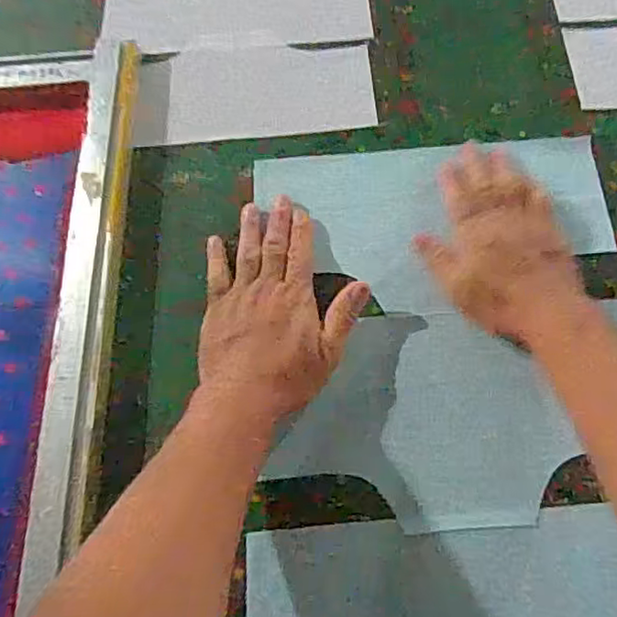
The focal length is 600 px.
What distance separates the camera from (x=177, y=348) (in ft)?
1.74

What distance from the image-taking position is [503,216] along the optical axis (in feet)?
1.68

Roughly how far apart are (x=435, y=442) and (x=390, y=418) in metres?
0.04

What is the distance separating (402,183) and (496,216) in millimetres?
98

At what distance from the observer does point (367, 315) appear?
1.719 ft

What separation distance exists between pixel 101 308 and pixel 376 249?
242 mm

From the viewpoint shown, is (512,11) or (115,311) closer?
(115,311)

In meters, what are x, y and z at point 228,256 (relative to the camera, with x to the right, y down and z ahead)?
(-0.070, -0.049, 0.545)

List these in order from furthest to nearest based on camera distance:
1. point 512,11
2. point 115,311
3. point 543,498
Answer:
point 512,11 → point 115,311 → point 543,498

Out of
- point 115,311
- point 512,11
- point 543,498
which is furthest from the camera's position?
point 512,11

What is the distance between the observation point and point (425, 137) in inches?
22.55

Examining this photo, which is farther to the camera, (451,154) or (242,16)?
(242,16)

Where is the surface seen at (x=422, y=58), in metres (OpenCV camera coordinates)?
(0.121, -0.268, 0.604)

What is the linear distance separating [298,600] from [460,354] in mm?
216

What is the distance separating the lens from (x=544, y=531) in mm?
463

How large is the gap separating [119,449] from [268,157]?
0.29 metres

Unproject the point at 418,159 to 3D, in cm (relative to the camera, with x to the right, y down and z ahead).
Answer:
(10.7, -14.5, 56.4)

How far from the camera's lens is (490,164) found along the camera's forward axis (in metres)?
0.54

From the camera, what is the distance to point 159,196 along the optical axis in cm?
57.1

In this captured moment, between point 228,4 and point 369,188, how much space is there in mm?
293

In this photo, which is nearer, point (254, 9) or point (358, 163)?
point (358, 163)

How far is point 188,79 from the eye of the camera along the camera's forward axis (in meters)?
0.62

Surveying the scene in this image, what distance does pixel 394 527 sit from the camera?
478 mm
